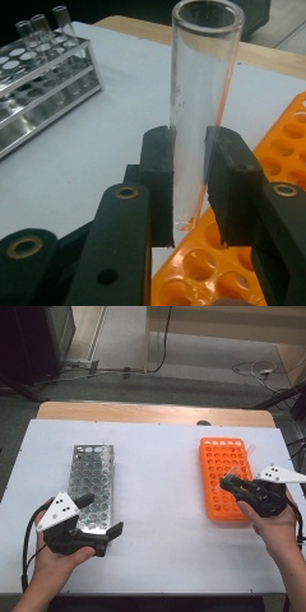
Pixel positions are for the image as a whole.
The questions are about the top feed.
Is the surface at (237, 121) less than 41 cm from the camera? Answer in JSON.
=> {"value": true}
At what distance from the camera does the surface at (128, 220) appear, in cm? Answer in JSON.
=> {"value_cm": 6.4}
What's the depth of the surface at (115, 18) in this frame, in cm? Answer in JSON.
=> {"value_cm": 64.7}
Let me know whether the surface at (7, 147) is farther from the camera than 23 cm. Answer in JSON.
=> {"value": true}
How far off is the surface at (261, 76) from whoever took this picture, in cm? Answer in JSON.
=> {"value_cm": 36.3}
